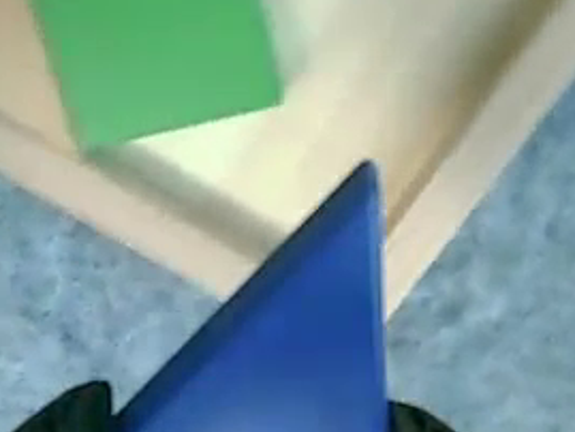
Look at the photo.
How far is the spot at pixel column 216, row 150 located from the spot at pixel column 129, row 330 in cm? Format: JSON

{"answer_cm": 4.2}

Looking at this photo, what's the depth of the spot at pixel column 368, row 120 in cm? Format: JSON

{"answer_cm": 17.0}

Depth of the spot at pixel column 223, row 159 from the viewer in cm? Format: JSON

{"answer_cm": 17.2}

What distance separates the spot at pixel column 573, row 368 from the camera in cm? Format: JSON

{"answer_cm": 19.1}

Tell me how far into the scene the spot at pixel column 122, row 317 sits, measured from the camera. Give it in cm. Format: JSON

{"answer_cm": 18.7}

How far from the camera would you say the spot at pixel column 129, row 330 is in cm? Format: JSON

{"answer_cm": 18.8}

